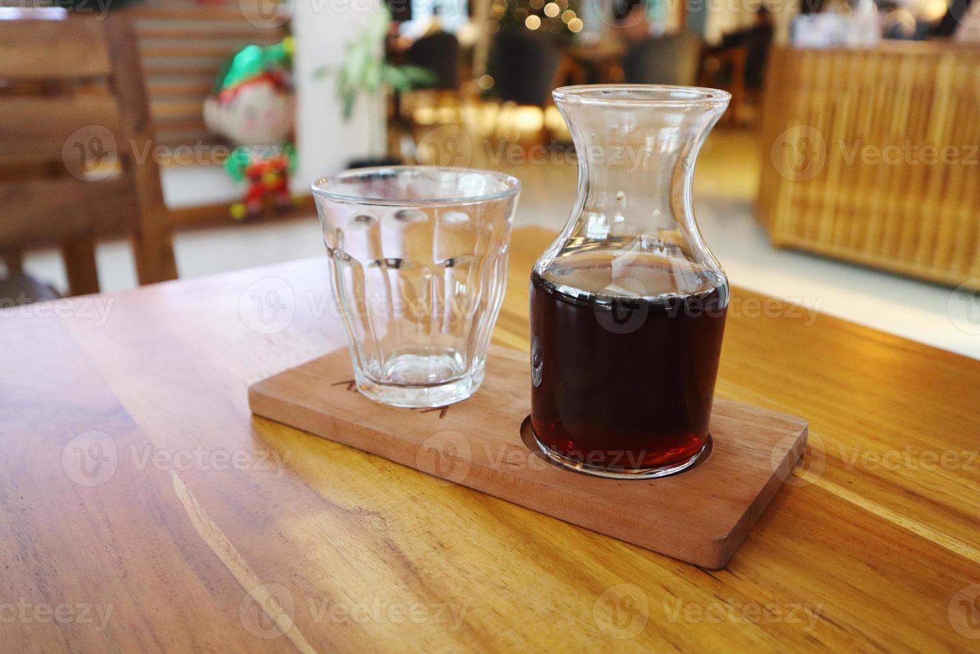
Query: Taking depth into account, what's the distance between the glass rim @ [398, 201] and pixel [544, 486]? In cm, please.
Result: Approximately 11.9 cm.
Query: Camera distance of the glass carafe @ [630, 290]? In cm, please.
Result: 41.7 cm or so.
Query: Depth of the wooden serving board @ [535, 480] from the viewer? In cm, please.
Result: The depth is 42.2 cm.
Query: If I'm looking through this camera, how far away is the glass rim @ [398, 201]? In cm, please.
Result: It's about 43.8 cm away.
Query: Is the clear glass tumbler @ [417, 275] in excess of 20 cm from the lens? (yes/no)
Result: Yes
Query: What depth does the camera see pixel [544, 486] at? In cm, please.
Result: Somewhere near 42.0 cm.
